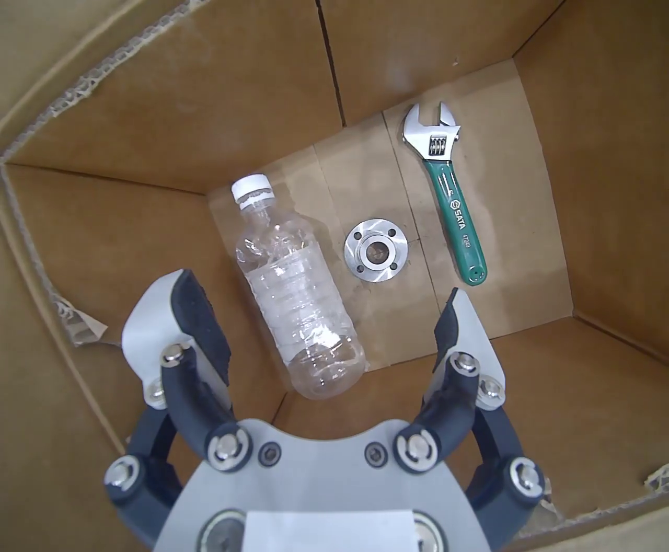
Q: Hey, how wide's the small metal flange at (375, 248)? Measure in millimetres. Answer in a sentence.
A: The real width of the small metal flange at (375, 248) is roughly 56 millimetres.
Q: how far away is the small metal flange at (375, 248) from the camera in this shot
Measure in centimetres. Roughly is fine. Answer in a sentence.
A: The small metal flange at (375, 248) has a depth from the camera of 23 centimetres.
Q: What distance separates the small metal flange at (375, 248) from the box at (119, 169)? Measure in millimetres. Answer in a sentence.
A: In the real scene, the small metal flange at (375, 248) and the box at (119, 169) are separated by 195 millimetres, point to point.
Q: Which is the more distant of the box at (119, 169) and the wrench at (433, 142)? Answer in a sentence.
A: Comparing the box at (119, 169) with the wrench at (433, 142), the object at greater depth is the wrench.
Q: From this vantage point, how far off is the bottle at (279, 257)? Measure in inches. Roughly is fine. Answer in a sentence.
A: In this image, the depth of the bottle at (279, 257) is roughly 8 inches.
